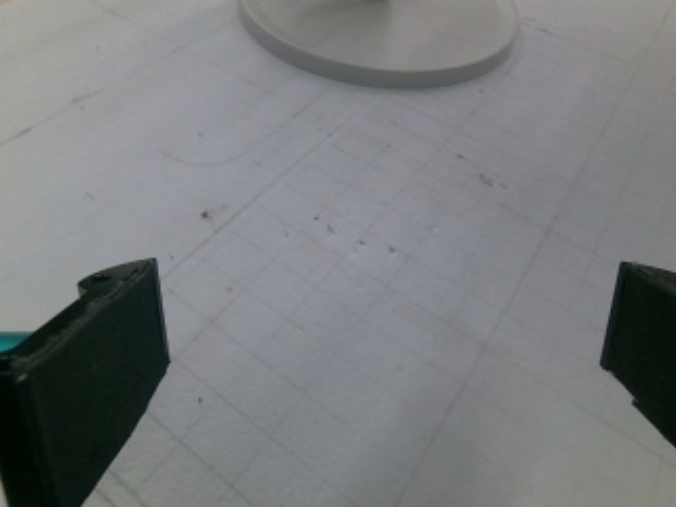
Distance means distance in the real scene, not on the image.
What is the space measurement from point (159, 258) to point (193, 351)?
0.049 meters

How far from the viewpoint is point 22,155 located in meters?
0.232

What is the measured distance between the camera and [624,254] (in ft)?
0.732

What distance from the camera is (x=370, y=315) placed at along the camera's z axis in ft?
0.630

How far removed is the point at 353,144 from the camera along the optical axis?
0.255 meters

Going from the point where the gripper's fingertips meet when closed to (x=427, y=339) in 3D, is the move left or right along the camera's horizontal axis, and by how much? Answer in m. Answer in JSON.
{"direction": "right", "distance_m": 0.027}

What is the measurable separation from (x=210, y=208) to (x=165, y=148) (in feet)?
0.163

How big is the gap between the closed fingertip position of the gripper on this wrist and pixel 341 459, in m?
0.078

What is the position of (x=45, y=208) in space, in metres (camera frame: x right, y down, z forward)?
(-0.137, -0.021, 0.213)

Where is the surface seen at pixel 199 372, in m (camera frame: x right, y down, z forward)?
(-0.052, 0.045, 0.172)

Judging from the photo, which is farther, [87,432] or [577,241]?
[577,241]

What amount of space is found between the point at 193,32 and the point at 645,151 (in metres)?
0.299

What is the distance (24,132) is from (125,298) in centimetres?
21.9

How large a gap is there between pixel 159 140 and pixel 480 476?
0.219m

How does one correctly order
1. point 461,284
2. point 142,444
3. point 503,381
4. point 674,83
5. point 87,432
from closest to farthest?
point 87,432 → point 142,444 → point 503,381 → point 461,284 → point 674,83

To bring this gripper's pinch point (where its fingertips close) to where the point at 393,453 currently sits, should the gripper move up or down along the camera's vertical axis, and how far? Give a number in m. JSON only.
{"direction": "down", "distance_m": 0.063}

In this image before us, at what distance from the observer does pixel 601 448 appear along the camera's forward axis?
0.548 feet

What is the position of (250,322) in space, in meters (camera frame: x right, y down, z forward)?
(-0.036, 0.028, 0.186)

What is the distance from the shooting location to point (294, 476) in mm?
154

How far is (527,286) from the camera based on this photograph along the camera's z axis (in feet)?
0.681

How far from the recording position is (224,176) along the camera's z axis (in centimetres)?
23.3

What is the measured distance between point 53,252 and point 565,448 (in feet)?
0.725

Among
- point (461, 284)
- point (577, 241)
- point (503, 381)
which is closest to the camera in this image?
point (503, 381)

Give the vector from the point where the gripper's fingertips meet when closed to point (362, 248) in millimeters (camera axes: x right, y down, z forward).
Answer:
(2, -10, 99)

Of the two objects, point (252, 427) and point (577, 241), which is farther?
point (577, 241)

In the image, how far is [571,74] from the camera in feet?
1.040

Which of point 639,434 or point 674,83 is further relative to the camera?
point 674,83
